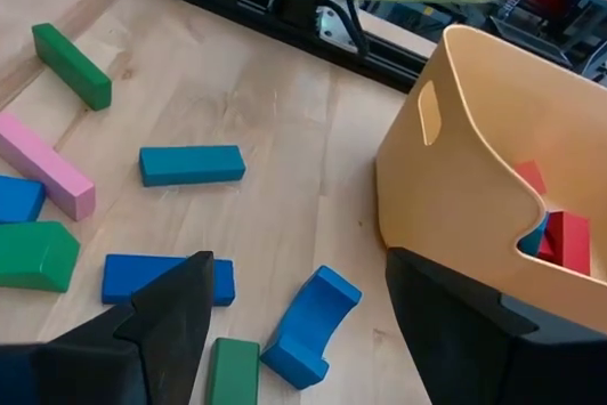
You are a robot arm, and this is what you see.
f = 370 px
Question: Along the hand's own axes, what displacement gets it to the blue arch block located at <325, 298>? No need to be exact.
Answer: 0.03 m right, then 0.08 m down, then 0.09 m forward

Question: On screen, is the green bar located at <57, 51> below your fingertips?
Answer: no

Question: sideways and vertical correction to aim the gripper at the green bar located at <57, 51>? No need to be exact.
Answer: 0.16 m left, then 0.06 m up

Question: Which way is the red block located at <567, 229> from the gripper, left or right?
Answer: right

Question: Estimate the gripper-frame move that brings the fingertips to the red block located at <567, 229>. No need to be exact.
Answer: 0.24 m right, then 0.07 m down, then 0.17 m forward

